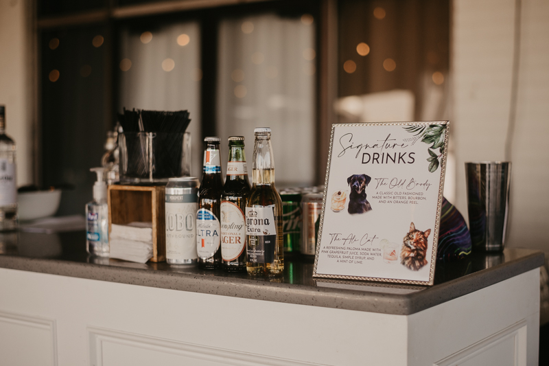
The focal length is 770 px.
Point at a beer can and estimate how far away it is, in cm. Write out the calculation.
Location: (181, 220)
Edges: (180, 264), (182, 178)
Size in pixels = sqrt((182 - 180)^2 + (264 - 178)^2) = 86 px
Physical size: about 15.3 cm
Depth = focal length * physical size / size in pixels = 770 * 15.3 / 86 = 137.0 cm
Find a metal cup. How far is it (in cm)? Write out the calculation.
Location: (488, 203)
Edges: (488, 161), (488, 250)
Size in pixels = 250 - 161 = 89 px
Physical size: about 16.8 cm
Depth = focal length * physical size / size in pixels = 770 * 16.8 / 89 = 145.3 cm
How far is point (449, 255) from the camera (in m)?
1.367
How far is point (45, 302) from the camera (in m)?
1.500
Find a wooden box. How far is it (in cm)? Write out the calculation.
Location: (140, 211)
Edges: (115, 185), (165, 258)
Size in pixels = sqrt((165 - 115)^2 + (258 - 185)^2) = 88 px
Physical size: about 17.1 cm
Depth = focal length * physical size / size in pixels = 770 * 17.1 / 88 = 149.6 cm
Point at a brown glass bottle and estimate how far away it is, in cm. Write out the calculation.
Location: (235, 207)
Edges: (232, 270), (237, 136)
Size in pixels = sqrt((237 - 232)^2 + (270 - 136)^2) = 134 px
Physical size: about 22.9 cm
Depth = focal length * physical size / size in pixels = 770 * 22.9 / 134 = 131.6 cm
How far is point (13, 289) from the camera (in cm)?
154.8
